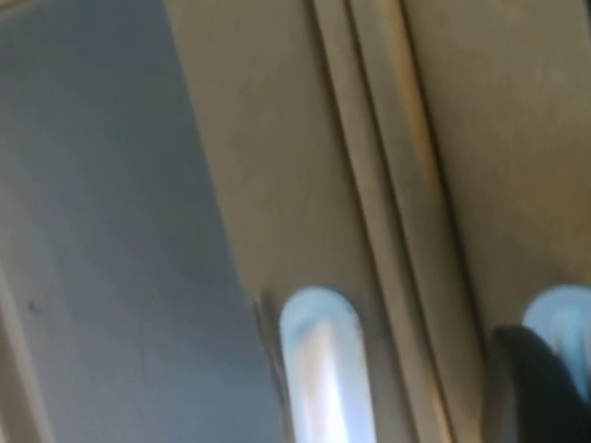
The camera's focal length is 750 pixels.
Input: What is the distance between the camera and point x=385, y=423?
Output: 0.130 m
Input: Roughly how far is point x=527, y=402 from point x=385, y=428 in the actual scene?
Output: 0.058 m
Input: What's the camera's distance to point x=362, y=438?
Output: 0.130 m
